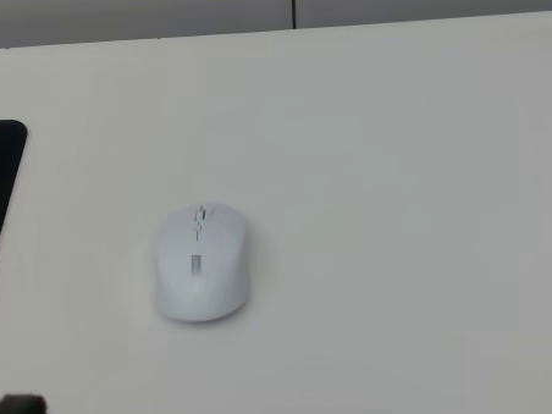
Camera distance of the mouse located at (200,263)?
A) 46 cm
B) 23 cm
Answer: A)
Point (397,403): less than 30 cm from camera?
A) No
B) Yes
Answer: A)
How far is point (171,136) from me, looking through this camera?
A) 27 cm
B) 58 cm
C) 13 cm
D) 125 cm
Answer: B)
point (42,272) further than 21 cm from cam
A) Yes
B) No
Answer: A)
